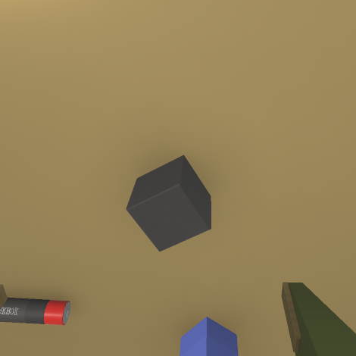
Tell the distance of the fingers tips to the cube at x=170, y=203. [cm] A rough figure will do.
Approx. 8 cm

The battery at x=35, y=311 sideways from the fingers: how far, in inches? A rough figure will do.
4 in left

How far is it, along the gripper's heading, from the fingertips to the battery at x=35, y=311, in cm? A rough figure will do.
Approx. 9 cm

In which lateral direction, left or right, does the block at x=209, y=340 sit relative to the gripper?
Right

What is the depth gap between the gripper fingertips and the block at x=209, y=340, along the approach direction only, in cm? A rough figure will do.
Approx. 9 cm

